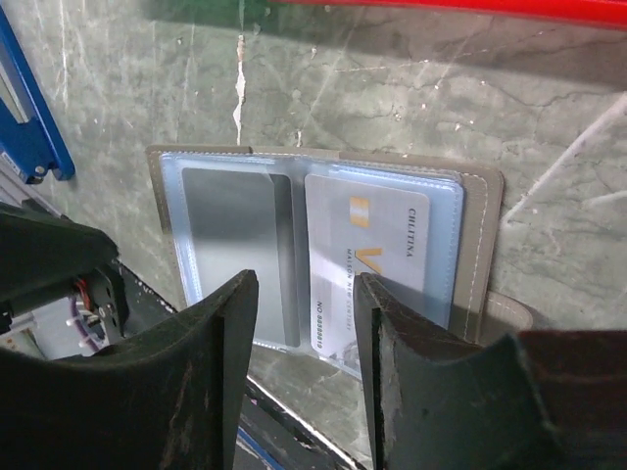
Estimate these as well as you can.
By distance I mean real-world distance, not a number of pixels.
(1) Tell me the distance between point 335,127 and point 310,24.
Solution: Around 3.7 cm
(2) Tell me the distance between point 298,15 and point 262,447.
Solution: Around 26.2 cm
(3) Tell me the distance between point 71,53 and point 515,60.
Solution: Around 28.3 cm
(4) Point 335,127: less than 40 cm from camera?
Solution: Yes
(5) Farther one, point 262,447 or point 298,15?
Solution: Point 262,447
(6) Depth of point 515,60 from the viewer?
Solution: Around 10.2 cm
